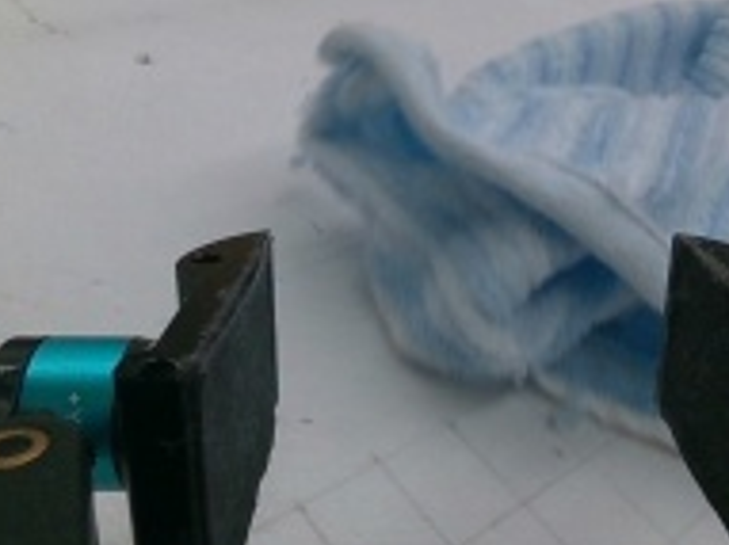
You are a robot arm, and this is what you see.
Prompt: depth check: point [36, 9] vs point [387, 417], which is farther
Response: point [36, 9]

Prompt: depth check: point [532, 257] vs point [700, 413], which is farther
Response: point [532, 257]

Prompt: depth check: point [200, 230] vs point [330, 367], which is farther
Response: point [200, 230]

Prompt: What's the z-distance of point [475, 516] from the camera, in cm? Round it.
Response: about 17 cm

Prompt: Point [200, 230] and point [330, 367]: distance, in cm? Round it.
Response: about 6 cm

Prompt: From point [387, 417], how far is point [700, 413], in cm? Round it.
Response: about 9 cm

